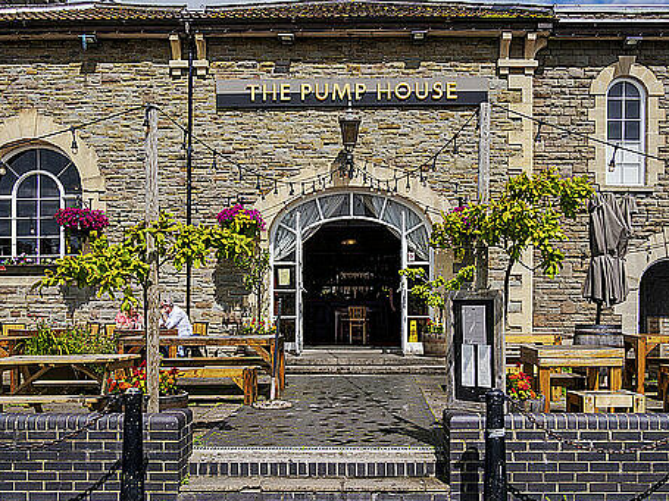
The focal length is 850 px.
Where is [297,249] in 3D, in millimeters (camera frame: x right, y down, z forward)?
(-607, -27, 14119)

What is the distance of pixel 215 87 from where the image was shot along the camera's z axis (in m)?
13.9

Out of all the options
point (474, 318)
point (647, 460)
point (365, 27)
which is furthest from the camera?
point (365, 27)

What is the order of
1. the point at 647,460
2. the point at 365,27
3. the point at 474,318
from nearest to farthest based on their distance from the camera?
the point at 647,460 → the point at 474,318 → the point at 365,27

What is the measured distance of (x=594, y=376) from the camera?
9.10m

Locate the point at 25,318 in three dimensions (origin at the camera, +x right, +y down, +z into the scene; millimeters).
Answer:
(-4935, 1076, 13834)

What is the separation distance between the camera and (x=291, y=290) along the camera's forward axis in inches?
555

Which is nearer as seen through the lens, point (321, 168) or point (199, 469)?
point (199, 469)

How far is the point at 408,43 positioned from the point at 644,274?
6.04 meters

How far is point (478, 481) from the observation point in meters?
6.42

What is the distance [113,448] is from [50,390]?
4544 mm

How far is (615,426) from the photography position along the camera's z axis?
20.7 ft

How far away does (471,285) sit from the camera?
10.9m

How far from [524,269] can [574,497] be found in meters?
7.63

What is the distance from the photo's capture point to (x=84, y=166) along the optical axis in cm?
1393

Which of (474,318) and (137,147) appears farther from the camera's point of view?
(137,147)

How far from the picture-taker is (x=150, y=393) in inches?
294

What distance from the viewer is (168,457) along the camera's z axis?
21.4 ft

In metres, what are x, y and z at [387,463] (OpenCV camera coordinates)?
(0.42, 1.70, 6.84)

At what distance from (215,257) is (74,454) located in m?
7.35

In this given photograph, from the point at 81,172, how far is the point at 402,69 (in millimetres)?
5482

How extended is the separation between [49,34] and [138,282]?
7898 millimetres
